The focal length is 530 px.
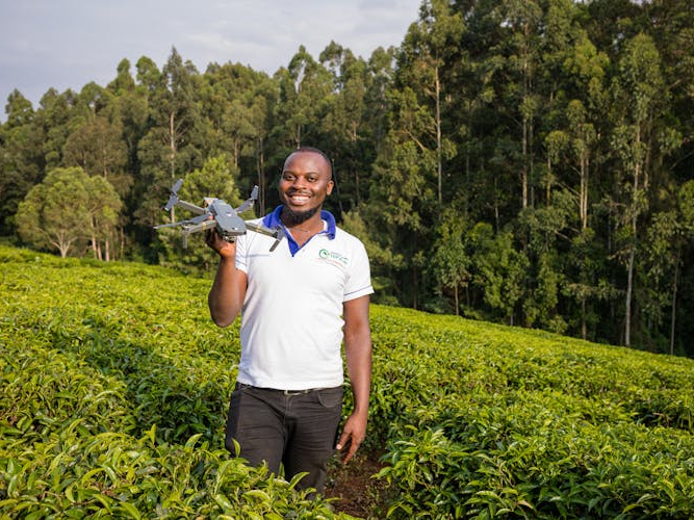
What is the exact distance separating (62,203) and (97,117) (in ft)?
59.0

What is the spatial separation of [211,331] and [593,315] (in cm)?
1744

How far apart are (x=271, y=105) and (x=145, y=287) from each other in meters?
42.8

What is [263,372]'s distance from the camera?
223 cm

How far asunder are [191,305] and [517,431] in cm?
571

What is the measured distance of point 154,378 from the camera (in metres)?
3.45

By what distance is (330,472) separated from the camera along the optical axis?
4.33 meters

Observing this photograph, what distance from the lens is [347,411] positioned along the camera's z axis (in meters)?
4.15

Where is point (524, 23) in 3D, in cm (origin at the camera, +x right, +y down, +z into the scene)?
(731, -972, 2170)

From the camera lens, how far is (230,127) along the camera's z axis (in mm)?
44257

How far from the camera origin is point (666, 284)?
19.8m

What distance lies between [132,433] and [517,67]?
72.9ft

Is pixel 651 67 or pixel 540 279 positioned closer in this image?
pixel 651 67

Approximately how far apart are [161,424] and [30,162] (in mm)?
53596

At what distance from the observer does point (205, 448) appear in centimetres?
204

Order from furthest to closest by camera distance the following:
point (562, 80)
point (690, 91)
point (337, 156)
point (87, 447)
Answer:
point (337, 156), point (562, 80), point (690, 91), point (87, 447)

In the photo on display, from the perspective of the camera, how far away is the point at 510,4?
70.4ft

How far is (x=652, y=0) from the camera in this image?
20154 mm

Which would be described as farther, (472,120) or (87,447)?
(472,120)

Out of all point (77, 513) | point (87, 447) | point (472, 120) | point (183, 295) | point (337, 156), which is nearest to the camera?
point (77, 513)

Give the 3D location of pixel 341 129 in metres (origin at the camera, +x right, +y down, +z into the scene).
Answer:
(-0.37, -9.47, 38.44)

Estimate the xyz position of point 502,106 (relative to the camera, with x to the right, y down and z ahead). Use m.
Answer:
(7.11, -7.04, 24.25)

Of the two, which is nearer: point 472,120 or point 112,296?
point 112,296
